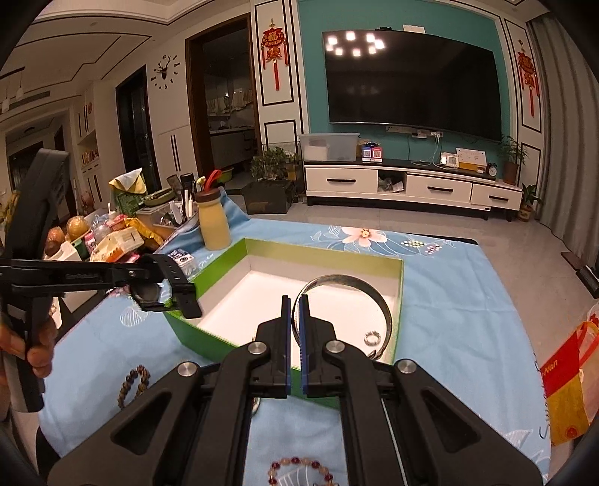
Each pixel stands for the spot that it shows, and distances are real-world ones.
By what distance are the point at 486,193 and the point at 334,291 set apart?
1.933 metres

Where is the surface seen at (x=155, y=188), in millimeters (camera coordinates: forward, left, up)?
(2932, 2108, 829)

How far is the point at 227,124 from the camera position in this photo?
376.7cm

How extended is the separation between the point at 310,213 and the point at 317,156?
1.577 ft

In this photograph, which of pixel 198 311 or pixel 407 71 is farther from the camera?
pixel 407 71

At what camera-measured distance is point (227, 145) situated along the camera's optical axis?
320.1 centimetres

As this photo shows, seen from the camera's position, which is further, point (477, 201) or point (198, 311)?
point (477, 201)

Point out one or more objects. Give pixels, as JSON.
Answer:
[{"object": "small silver ring", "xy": [373, 337]}, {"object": "silver bangle", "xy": [369, 293]}]

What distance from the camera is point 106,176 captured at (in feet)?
8.500

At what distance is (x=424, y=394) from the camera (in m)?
0.054

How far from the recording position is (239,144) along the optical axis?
3.519 m

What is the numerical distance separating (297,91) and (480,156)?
1827 millimetres

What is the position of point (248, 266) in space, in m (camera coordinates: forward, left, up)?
(0.435, 0.090, -0.045)

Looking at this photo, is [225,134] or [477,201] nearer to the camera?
[477,201]

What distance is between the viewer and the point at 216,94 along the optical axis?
11.536 feet

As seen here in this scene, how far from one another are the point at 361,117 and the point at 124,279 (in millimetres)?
2080

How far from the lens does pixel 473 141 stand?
1.496 meters

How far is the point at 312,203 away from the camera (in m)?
2.038
